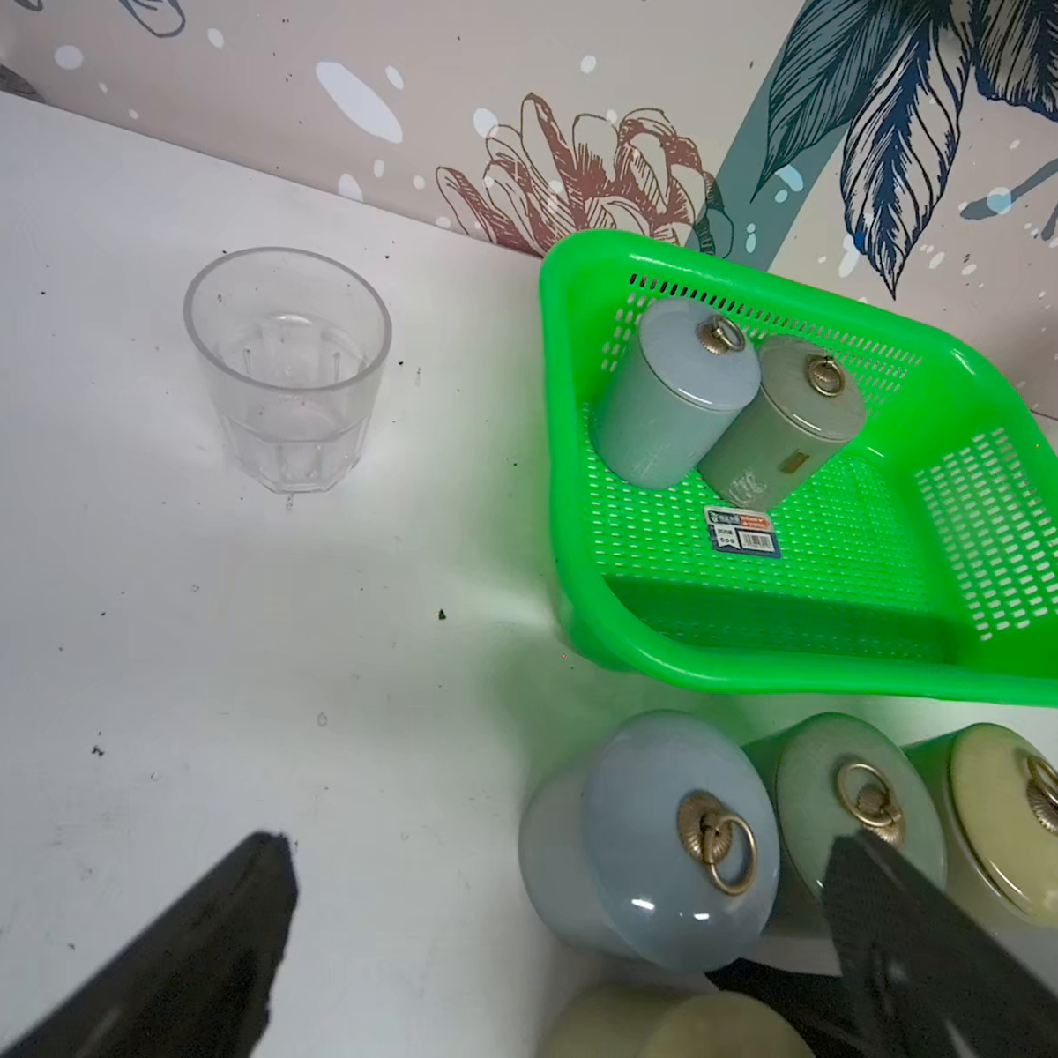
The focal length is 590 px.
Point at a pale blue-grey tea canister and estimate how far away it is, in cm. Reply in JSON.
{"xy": [689, 380], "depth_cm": 31.6}
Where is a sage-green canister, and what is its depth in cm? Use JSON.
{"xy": [806, 416], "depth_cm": 33.3}
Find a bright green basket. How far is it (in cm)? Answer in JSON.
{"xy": [947, 585], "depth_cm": 42.9}
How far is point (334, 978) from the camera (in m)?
0.22
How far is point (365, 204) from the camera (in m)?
0.43
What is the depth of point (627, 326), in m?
0.38
